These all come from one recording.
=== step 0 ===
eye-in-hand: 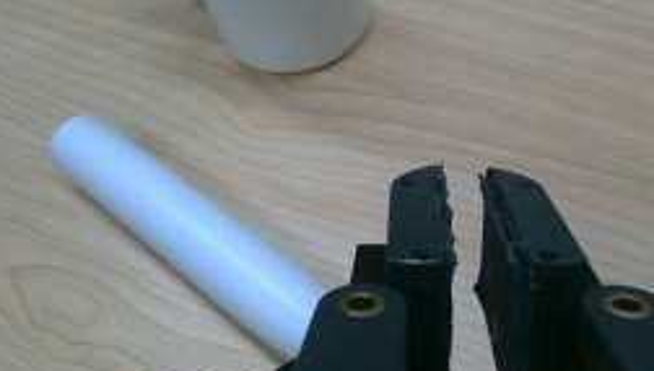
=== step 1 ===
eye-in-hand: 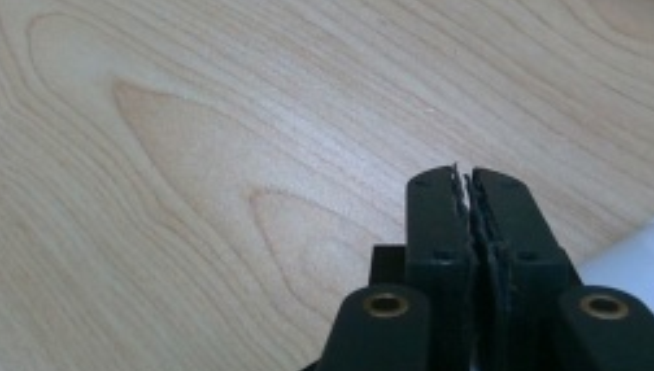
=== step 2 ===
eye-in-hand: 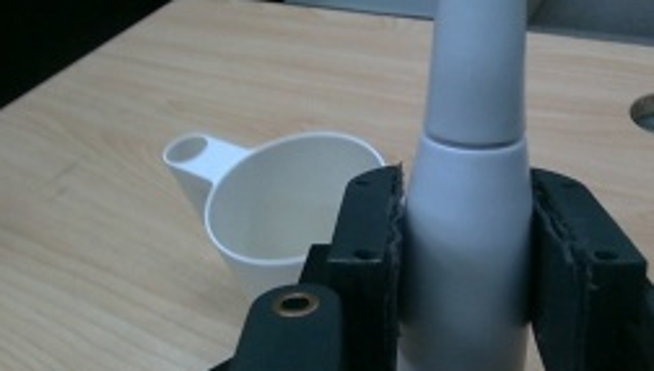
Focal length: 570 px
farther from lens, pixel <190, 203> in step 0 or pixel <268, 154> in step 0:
Pixel <268, 154> in step 0.
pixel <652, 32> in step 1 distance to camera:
13.5 centimetres.
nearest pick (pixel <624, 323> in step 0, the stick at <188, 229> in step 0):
Pixel <624, 323> in step 0.
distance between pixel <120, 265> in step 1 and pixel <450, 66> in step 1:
9.5 centimetres.
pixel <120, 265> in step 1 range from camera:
14.4 centimetres.
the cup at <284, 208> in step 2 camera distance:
27.6 centimetres.
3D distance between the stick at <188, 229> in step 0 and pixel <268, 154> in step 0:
5.2 centimetres.
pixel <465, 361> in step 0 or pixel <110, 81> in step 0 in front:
Pixel <465, 361> in step 0.
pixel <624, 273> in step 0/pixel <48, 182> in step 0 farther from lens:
Pixel <48, 182> in step 0.
